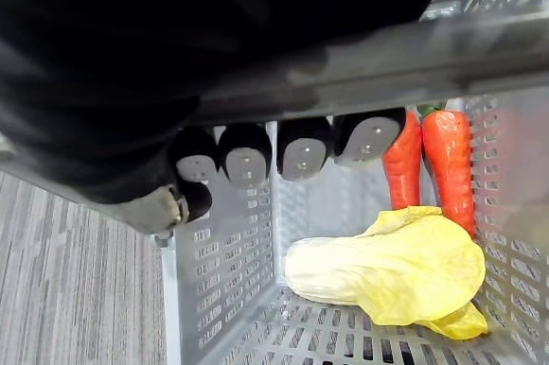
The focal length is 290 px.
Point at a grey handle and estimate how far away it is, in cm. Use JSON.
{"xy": [356, 66], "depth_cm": 6.3}
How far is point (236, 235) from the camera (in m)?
0.285
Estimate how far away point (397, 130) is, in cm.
8.2
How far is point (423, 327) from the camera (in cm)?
26.2
